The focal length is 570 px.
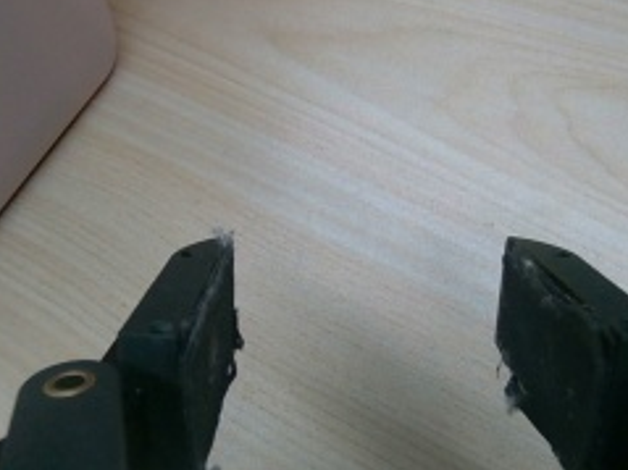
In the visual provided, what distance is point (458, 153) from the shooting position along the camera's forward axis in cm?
15.6

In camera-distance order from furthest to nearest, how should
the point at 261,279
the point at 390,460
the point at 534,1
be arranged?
the point at 534,1 → the point at 261,279 → the point at 390,460

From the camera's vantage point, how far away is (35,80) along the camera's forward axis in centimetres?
15.2

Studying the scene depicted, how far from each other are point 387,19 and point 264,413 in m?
0.12

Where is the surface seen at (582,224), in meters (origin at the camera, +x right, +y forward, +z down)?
(0.068, 0.145, -0.003)

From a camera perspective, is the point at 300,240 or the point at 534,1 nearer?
the point at 300,240

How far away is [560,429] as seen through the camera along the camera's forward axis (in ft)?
0.26

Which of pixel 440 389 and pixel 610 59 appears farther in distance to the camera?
pixel 610 59

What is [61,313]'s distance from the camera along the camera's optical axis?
149mm

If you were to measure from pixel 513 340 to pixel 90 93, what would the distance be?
0.14 m

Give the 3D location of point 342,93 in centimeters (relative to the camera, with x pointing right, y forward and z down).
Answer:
(0.8, 16.8, -4.2)

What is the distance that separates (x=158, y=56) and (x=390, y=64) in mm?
73

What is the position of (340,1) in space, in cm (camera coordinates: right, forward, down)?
(0.8, 18.3, -7.5)

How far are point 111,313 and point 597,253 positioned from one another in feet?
0.41

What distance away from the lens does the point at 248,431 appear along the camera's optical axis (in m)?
0.13

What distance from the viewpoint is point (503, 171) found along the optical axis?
0.15 metres

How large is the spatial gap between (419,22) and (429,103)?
0.101 ft

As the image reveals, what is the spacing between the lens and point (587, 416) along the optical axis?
0.238ft

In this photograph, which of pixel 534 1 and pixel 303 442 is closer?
pixel 303 442

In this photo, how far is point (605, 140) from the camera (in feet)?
0.50

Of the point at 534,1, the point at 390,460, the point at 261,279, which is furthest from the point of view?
the point at 534,1

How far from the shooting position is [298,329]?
0.463ft
